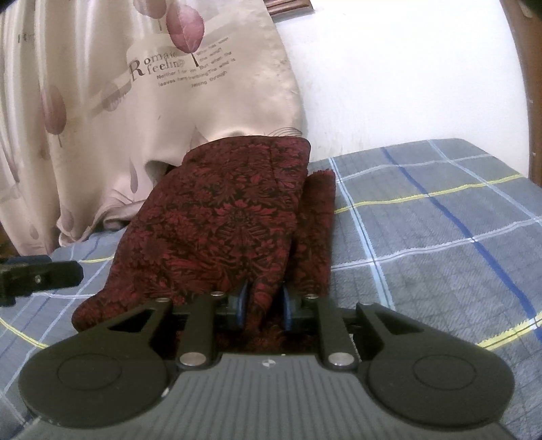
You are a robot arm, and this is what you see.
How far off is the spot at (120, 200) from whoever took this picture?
566 mm
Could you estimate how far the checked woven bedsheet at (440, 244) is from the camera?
187 mm
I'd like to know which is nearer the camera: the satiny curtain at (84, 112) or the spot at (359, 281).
the spot at (359, 281)
